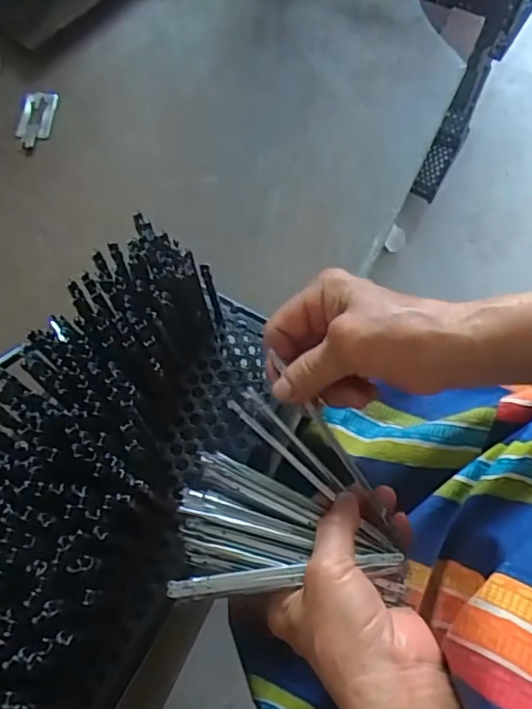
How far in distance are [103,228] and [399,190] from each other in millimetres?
272

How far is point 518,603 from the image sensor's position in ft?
0.84

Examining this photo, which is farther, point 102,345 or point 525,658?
point 102,345

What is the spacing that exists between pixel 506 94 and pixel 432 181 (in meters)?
0.34

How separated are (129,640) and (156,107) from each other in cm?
46.5

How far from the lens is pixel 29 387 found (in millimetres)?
305

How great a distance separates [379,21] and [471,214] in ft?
2.09

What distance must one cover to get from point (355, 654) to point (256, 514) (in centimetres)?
9.7

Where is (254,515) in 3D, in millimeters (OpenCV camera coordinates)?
(-7, 97, 341)

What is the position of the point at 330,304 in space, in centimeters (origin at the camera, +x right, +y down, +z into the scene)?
(3.7, -2.8, 32.3)

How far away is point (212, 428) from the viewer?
1.255 ft

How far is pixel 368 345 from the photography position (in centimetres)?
29.9

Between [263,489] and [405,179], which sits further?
[405,179]

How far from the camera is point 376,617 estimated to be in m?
0.28

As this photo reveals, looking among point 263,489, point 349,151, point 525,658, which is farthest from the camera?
point 349,151

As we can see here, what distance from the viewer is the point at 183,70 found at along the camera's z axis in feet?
1.90

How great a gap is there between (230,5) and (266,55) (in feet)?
0.25

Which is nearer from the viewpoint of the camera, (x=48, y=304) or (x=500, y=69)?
(x=48, y=304)

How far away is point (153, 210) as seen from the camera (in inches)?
20.14

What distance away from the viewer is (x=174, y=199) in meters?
0.52

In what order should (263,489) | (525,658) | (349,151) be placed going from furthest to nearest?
(349,151) → (263,489) → (525,658)

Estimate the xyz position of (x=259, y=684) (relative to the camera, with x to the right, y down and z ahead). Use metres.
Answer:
(-0.006, 0.280, 0.481)

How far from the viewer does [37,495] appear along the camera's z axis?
28.1 centimetres
